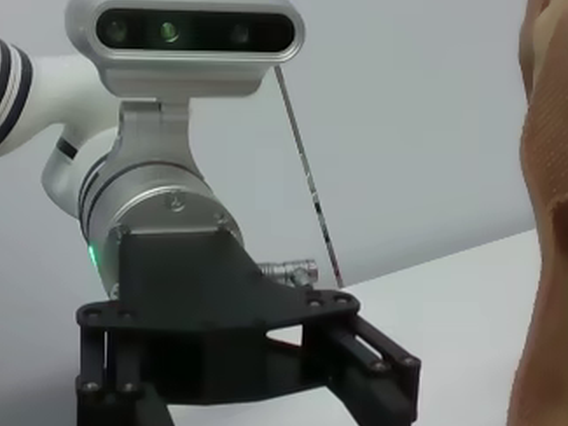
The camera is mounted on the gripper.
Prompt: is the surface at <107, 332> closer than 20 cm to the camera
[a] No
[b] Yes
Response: a

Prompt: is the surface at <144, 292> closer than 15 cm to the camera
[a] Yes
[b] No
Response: b

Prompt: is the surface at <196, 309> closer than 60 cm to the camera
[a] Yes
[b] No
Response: a

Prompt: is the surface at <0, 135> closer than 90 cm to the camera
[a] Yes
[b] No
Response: a

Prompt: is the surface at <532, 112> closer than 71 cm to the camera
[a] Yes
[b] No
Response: a

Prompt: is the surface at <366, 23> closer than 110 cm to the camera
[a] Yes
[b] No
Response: a

